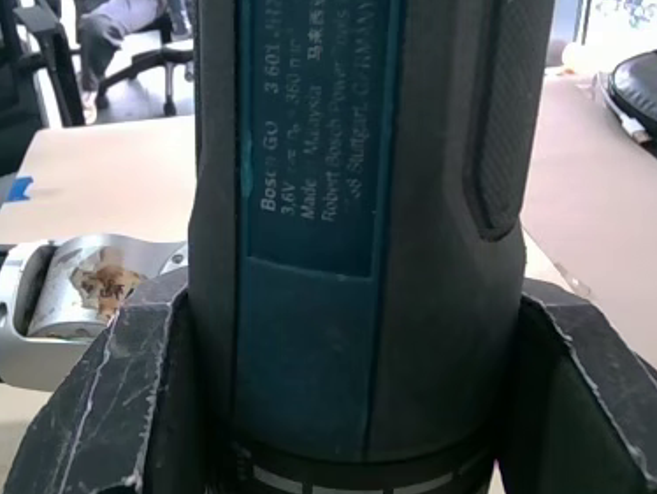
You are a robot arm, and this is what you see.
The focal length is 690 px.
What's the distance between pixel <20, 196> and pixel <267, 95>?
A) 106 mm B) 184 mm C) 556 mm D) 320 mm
C
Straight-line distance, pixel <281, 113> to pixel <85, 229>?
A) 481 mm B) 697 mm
A
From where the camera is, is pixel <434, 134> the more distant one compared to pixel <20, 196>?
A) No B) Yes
A
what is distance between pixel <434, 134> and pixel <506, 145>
8 mm
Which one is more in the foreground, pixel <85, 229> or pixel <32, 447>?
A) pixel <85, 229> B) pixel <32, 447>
B
